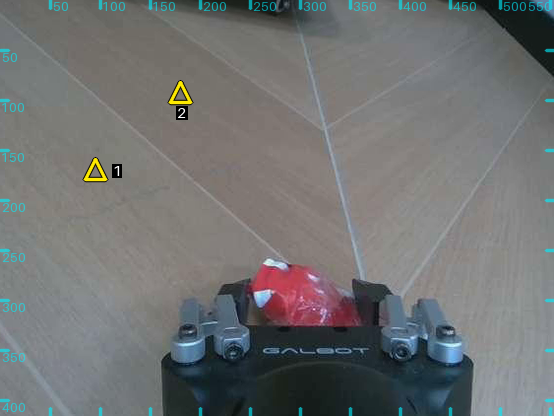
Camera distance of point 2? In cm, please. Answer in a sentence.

In camera coordinates, point 2 has a depth of 35.0 centimeters.

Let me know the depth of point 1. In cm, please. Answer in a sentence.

Along the camera's viewing axis, point 1 is 27.0 centimeters out.

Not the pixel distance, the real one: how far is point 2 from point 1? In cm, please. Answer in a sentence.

Measured point to point, point 2 and point 1 are 11.8 centimeters apart.

